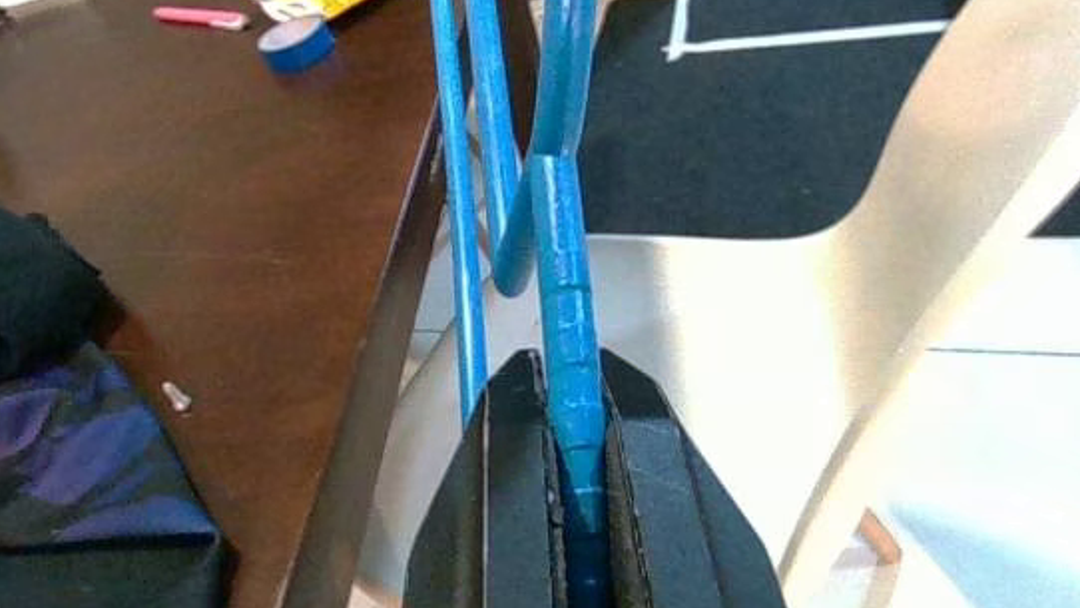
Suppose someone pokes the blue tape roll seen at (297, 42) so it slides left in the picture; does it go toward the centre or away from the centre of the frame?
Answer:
away from the centre
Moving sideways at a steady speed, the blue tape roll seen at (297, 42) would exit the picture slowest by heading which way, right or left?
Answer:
right
